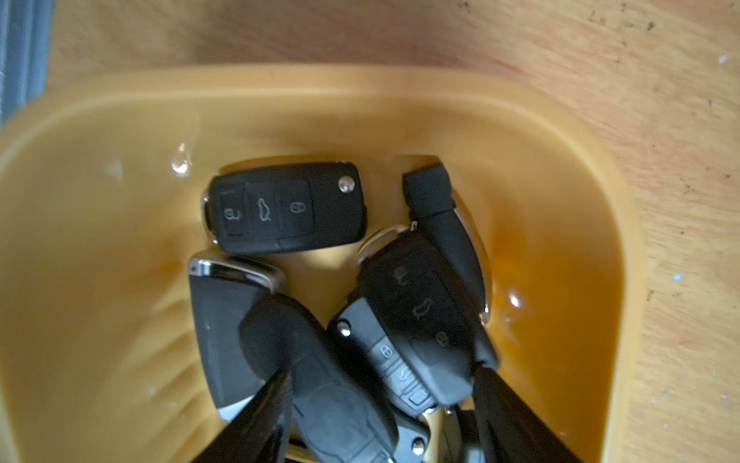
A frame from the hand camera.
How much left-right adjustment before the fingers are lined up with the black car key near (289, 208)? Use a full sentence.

The lateral shift required before the jaws line up with the black car key near (289, 208) is 3.7 cm to the left.

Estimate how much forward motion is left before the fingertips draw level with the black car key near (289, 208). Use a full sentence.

Counting only the direction the gripper points, the black car key near (289, 208) is ahead of the jaw tips by 3.6 cm.

